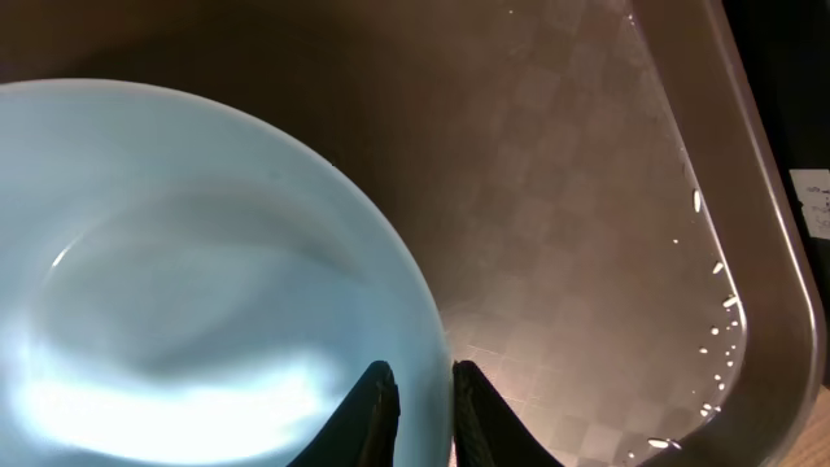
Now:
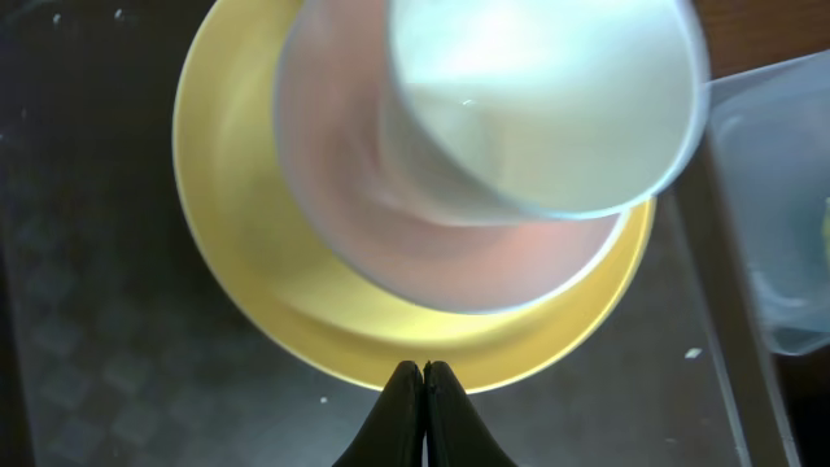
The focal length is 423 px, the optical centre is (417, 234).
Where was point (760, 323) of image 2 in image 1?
out of view
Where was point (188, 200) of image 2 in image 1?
out of view
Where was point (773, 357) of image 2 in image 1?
out of view
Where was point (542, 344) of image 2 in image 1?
out of view
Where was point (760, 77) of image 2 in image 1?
out of view
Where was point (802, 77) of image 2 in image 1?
out of view
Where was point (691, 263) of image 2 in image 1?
out of view
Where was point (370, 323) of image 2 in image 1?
out of view
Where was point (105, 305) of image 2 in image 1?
out of view
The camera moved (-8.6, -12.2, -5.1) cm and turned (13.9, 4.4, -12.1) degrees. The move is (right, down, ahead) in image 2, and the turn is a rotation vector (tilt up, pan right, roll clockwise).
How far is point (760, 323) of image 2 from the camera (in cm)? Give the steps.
Same point in image 1: out of view, so can't triangulate
Estimated depth ≈ 19.8 cm
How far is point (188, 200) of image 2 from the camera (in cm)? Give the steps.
Same point in image 1: out of view, so can't triangulate
Estimated depth ≈ 13.8 cm
